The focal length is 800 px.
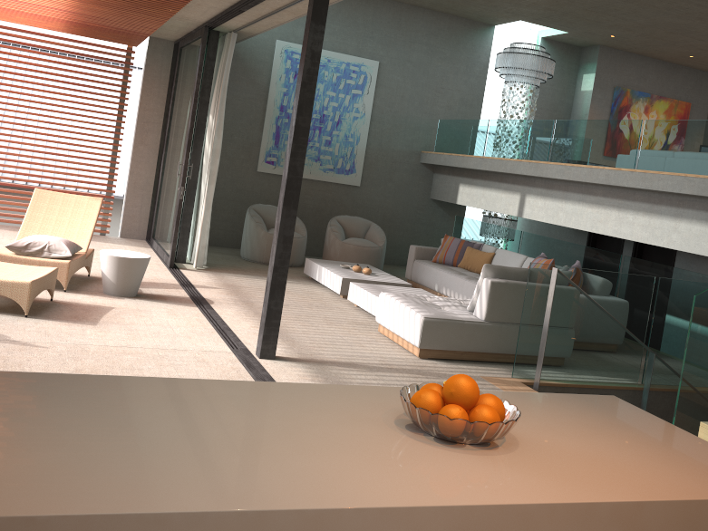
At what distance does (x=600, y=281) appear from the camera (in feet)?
22.7

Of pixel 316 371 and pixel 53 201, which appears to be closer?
pixel 316 371

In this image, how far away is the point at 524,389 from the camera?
21.1 feet

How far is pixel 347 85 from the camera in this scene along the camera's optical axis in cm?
1263

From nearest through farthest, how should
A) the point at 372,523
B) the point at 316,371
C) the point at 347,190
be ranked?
the point at 372,523 < the point at 316,371 < the point at 347,190

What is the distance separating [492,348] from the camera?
711cm

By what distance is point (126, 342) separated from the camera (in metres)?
6.10

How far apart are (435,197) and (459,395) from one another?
1144 cm

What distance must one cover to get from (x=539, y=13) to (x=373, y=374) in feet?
25.9

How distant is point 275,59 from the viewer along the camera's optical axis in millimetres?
12160

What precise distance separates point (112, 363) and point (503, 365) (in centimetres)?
338

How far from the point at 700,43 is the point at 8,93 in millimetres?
13277

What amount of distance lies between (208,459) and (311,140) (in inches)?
439

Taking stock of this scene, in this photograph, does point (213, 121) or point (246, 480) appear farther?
point (213, 121)

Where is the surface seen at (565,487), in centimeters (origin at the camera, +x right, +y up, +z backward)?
(48, -50, -183)

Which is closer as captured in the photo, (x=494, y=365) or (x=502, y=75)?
(x=494, y=365)

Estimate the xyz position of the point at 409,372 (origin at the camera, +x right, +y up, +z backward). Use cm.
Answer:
(44, -84, -640)

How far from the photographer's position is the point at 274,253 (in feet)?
19.9

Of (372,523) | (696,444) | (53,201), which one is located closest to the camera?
(372,523)

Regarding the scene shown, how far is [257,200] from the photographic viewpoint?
12478 millimetres

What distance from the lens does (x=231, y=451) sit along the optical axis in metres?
1.76

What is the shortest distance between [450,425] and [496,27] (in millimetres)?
12628

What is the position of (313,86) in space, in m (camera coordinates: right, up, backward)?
(-0.31, 1.34, -5.92)
